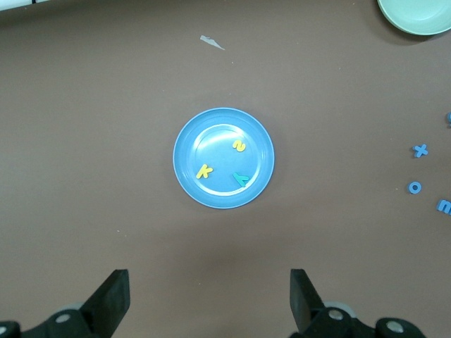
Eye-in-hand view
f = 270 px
The remaining forward travel before the fingers are even with the blue plate near (223, 158) is 39.0 centimeters.
Aligning the claw with the blue plate near (223, 158) in the tool frame takes 0.0 centimeters right and 5.5 centimeters up.
